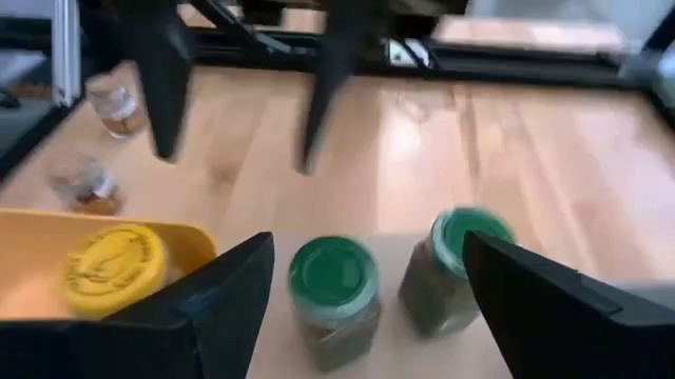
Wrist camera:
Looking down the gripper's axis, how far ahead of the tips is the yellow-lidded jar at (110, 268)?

Approx. 5.0 centimeters.

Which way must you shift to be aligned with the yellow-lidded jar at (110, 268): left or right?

Left.

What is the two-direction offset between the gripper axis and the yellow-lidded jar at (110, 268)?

Left by 12.4 centimeters and down by 4.2 centimeters.

